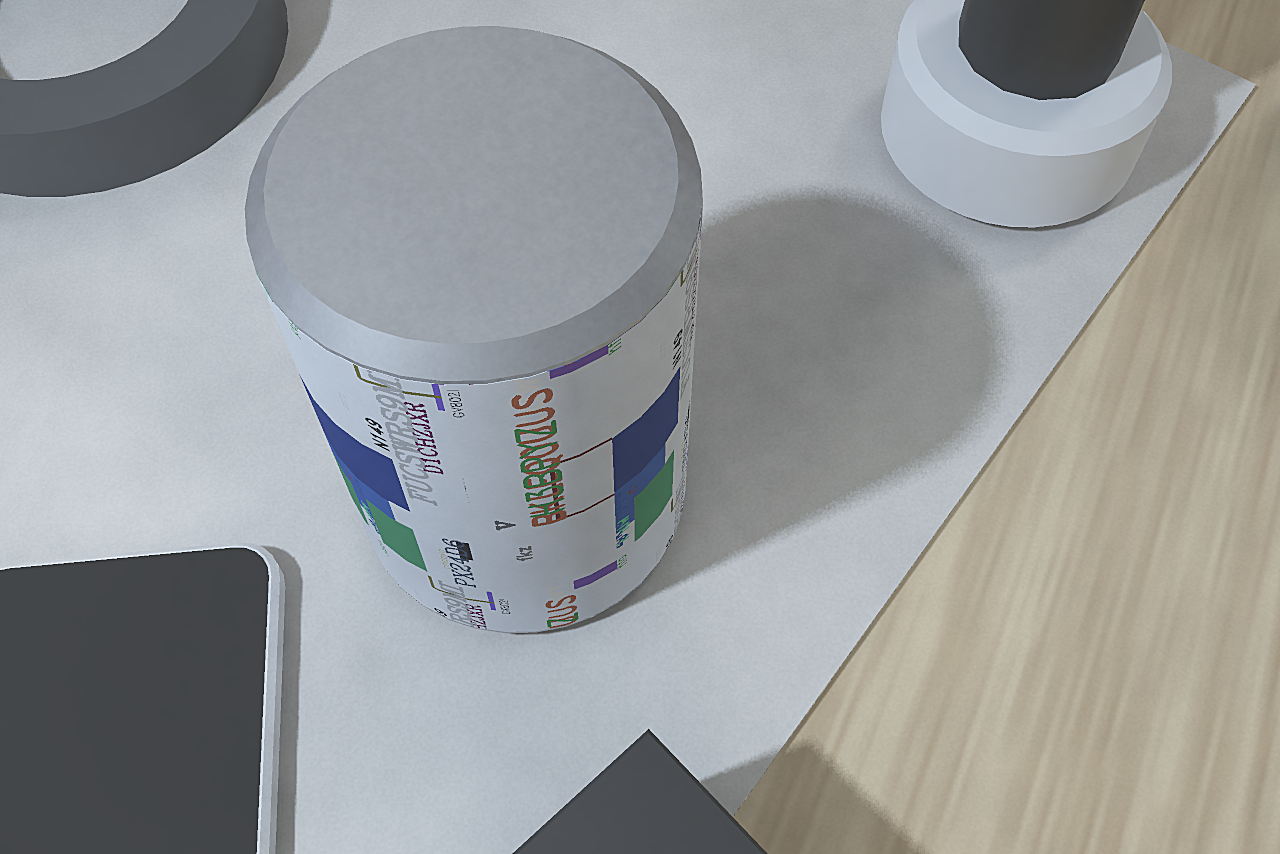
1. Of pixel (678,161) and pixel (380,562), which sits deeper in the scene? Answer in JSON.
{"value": "pixel (380,562)"}
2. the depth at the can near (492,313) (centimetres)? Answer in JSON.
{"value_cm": 19.3}
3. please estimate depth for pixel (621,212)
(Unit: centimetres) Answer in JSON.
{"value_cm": 20.3}
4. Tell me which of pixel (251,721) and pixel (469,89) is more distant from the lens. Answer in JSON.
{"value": "pixel (251,721)"}
